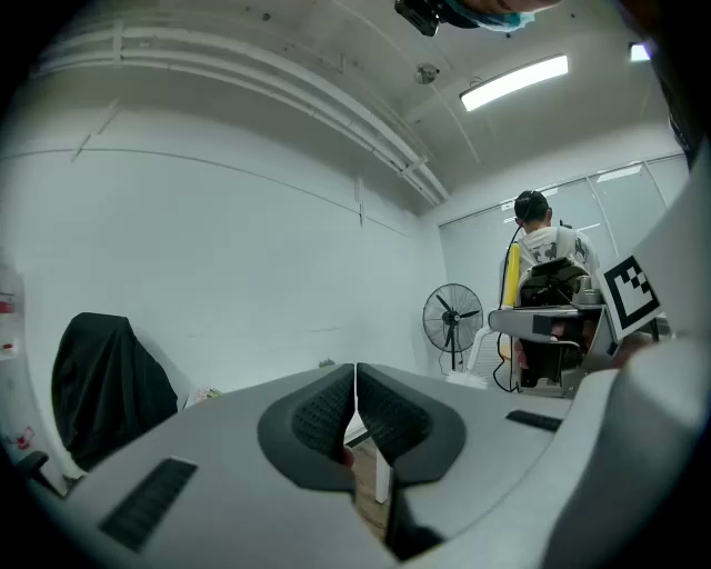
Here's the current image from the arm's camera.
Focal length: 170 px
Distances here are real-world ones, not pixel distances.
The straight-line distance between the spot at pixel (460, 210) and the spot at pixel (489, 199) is 0.43 m.
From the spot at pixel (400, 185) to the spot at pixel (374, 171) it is 0.58 m.
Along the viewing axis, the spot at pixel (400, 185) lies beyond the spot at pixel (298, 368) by 1.34 m.
